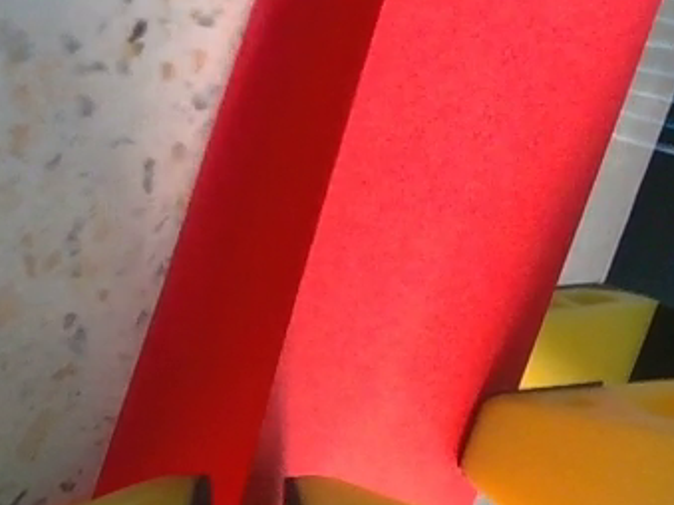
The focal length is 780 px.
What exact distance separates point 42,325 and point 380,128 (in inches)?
1.64

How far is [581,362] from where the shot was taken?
0.183 metres

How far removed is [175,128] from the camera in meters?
0.076

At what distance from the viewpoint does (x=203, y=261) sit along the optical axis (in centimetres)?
8.3

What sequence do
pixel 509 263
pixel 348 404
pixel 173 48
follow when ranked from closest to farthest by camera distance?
pixel 173 48, pixel 348 404, pixel 509 263

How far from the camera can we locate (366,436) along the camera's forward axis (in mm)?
107

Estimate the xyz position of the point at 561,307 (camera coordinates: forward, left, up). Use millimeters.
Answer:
(183, -50, -12)

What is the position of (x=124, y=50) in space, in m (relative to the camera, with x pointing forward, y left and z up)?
(0.065, 0.019, 0.018)

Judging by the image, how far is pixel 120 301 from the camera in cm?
7.8

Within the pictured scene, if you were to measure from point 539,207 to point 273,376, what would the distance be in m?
0.061

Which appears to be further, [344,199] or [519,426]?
[519,426]

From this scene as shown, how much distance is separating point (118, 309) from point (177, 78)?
0.080 ft

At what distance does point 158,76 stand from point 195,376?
0.033m

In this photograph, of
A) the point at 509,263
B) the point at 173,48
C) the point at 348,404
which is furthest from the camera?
the point at 509,263

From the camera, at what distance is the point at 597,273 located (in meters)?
0.503

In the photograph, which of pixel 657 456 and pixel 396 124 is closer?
pixel 396 124

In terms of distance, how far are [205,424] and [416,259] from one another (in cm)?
3.5

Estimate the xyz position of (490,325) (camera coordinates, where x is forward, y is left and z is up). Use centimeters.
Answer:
(12.6, -2.4, -1.1)

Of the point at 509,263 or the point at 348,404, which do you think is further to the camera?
the point at 509,263

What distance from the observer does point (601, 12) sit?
4.73 inches

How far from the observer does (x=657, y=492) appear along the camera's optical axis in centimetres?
11.5

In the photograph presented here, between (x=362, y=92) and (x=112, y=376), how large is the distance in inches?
1.58

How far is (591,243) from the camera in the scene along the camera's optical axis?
1.392ft
